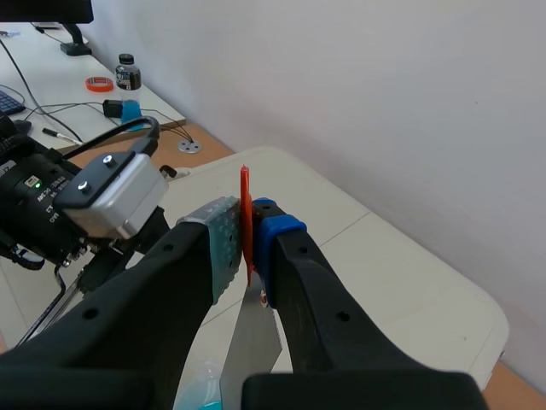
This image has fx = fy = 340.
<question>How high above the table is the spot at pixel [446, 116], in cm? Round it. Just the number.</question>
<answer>18</answer>
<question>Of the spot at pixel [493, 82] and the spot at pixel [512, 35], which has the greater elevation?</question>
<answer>spot at pixel [512, 35]</answer>
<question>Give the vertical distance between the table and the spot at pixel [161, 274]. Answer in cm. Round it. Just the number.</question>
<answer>32</answer>
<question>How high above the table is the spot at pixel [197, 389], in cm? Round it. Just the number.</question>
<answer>0</answer>
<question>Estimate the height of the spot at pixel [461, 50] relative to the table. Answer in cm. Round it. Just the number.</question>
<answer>28</answer>
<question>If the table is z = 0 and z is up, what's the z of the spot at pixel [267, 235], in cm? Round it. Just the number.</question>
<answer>32</answer>
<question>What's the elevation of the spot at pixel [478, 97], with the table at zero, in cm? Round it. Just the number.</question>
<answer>23</answer>
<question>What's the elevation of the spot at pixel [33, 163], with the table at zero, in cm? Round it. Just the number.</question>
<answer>24</answer>
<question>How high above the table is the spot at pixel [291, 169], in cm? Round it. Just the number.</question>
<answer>0</answer>
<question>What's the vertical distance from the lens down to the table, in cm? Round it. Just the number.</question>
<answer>39</answer>
